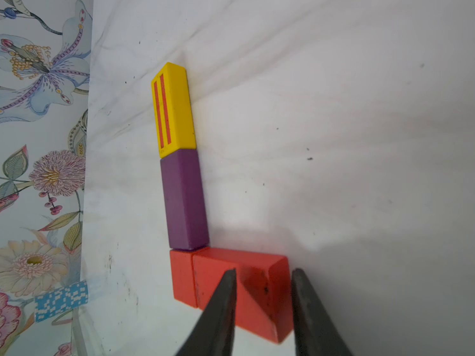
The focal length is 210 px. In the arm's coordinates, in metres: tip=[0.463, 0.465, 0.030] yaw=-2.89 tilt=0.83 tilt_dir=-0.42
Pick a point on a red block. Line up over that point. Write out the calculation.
Red block: pixel (258, 286)
Spot straight below the gripper: (263, 284)
Offset right in the picture ≈ 0.000 m
Offset up in the picture ≈ 0.001 m
Picture right, in the arm's axes = (cos(yaw), sin(yaw)) = (cos(-2.89), sin(-2.89)) = (-0.969, -0.249)
Picture up, in the arm's axes = (-sin(yaw), cos(yaw)) = (0.249, -0.969)
Move = offset right × picture right + offset up × picture up = 0.000 × (-0.969, -0.249) + 0.001 × (0.249, -0.969) = (0.000, -0.001) m
Goal = tip + move = (0.463, 0.465) + (0.000, -0.001) = (0.463, 0.464) m
Distance to move = √(0.000² + (-0.001)²) = 0.001 m
Lined up to begin with (within 0.02 m)? 0.001 < 0.02, so yes
